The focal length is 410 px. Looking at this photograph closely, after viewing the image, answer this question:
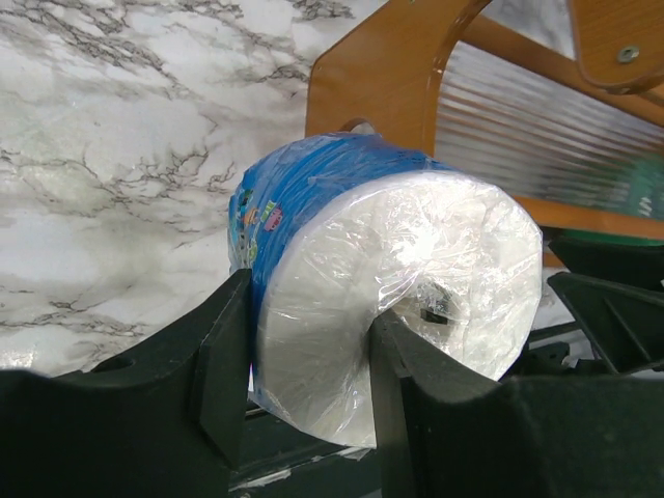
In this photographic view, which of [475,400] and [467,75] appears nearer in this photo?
[475,400]

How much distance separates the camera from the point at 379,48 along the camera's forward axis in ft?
0.970

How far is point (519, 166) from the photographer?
56.4 cm

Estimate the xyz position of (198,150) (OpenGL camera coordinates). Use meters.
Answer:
(-0.119, 0.090, -0.353)

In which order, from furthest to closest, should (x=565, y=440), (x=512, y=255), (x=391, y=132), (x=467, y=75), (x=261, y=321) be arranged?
1. (x=467, y=75)
2. (x=391, y=132)
3. (x=512, y=255)
4. (x=261, y=321)
5. (x=565, y=440)

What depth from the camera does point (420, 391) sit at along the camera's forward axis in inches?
2.50

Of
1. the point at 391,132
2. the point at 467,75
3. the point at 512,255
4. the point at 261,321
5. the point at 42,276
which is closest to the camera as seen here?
the point at 261,321

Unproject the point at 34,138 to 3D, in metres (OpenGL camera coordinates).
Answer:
(-0.221, 0.085, -0.296)

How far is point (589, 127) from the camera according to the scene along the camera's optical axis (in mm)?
645

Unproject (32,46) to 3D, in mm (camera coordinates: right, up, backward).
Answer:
(-219, 151, -292)

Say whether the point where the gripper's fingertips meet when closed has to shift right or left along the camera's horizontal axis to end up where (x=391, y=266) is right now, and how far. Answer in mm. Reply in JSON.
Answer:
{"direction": "right", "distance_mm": 24}

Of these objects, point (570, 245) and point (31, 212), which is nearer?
point (31, 212)

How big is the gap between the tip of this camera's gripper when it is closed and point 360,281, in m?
0.032

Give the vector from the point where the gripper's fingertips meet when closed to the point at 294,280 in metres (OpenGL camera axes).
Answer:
(-0.005, 0.011, 0.035)

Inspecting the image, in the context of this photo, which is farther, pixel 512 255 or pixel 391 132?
pixel 391 132

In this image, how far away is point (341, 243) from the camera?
11.6cm

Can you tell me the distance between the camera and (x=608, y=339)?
284mm

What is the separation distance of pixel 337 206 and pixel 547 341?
618 millimetres

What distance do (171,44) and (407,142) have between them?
8.79 inches

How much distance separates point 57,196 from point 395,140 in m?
0.255

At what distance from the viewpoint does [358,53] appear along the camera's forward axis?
1.055 ft

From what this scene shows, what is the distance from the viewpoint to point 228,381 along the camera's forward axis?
81 millimetres

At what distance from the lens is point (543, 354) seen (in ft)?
1.994

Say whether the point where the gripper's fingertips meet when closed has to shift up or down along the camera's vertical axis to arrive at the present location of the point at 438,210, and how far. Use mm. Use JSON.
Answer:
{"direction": "up", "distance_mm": 32}

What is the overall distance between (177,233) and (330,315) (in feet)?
0.872

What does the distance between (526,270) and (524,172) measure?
0.486 meters

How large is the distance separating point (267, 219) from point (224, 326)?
4.9 cm
